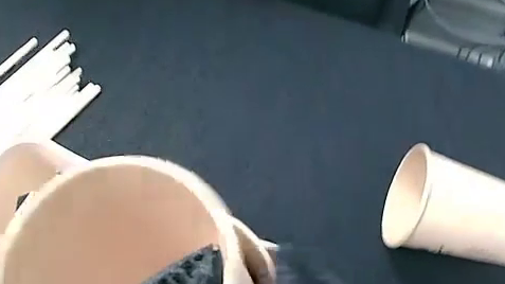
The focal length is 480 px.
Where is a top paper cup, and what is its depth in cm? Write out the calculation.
Position in the image: (446, 207)
Opposite edges: (447, 254), (483, 171)
Size in the image = √((483 − 447)² + (254 − 171)²) = 90 px
Actual size ≈ 6.0 cm
Distance = focal length × actual size / size in the image = 480 × 6.0 / 90 = 32.0 cm
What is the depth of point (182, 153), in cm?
39.2
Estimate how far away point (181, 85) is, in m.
0.42
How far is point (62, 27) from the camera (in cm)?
45.2
